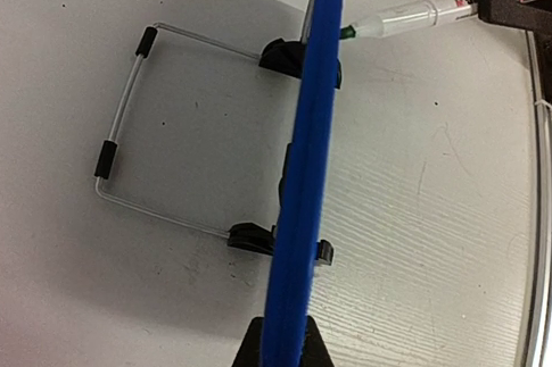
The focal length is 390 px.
1. Estimate the sideways and vertical offset of the marker seen at column 448, row 8 from the gripper's line of sight. Tell me briefly.
Adjust 0.052 m right and 0.075 m up.
2. How much further along its pointing direction must the tool tip go to reach the level of the marker seen at column 448, row 8? Tell me briefly.
It's 0.058 m.
